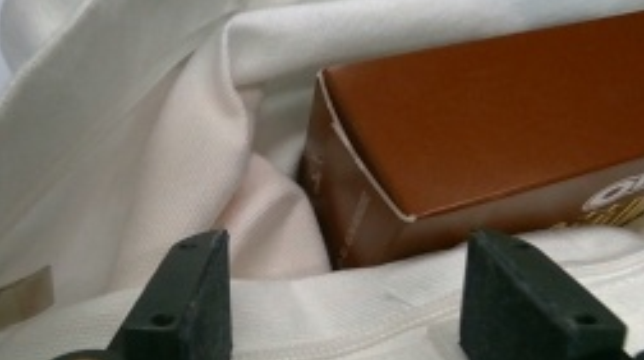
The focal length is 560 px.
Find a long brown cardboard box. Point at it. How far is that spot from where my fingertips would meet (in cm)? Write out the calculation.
Where the fingertips would meet: pixel (338, 279), depth ≈ 11.4 cm
Long brown cardboard box: pixel (543, 116), depth ≈ 14.1 cm
Ahead = object depth - fingertip depth = 14.1 - 11.4 = 2.7 cm
Right of the fingertips ≈ 5.5 cm
Down from the fingertips ≈ -4.0 cm
Total distance = √(ahead² + right² + down²) = √(2.7² + 5.5² + (-4.0)²) = 7.3 cm
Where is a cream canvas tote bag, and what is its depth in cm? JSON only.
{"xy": [131, 167], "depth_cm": 12.9}
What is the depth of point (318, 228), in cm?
15.5
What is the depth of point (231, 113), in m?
0.142
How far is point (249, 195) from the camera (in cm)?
14.2
